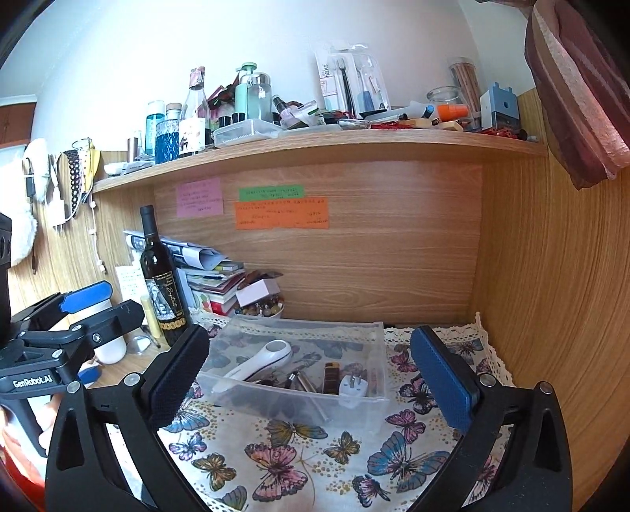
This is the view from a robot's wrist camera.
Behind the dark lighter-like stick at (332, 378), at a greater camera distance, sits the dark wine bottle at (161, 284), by 5.1 centimeters.
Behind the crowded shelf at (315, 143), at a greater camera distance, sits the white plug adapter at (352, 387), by 6.1 centimeters.
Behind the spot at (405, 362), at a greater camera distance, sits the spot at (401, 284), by 11.2 centimeters.
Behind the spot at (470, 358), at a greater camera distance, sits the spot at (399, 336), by 8.8 centimeters.
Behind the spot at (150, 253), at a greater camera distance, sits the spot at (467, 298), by 6.2 centimeters.
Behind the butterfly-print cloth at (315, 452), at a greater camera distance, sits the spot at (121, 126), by 25.3 centimeters.
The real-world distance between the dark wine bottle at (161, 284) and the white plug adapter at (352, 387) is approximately 36.5 centimeters.
